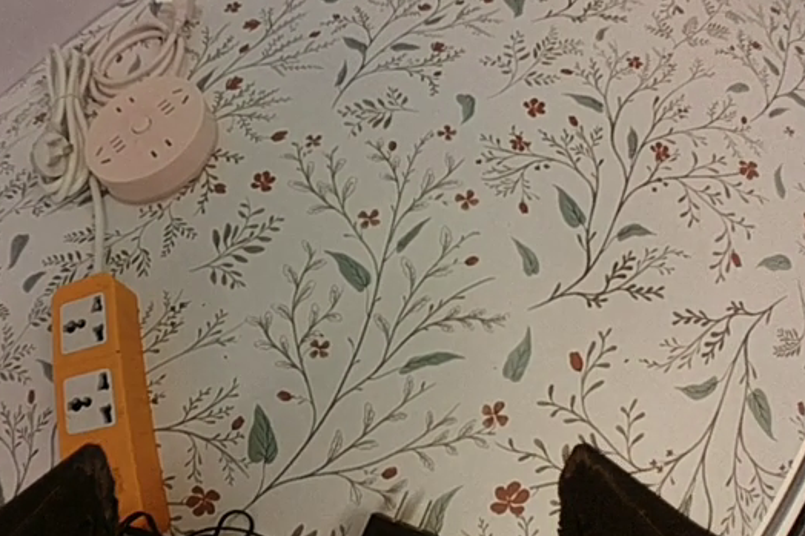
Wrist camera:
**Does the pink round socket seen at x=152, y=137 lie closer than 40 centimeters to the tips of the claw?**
yes

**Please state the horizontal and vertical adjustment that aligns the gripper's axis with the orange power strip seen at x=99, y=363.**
left: 13.6 centimeters / down: 10.5 centimeters

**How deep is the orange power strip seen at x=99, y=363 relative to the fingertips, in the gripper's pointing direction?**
around 14.8 centimeters

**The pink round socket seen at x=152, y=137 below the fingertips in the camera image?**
no

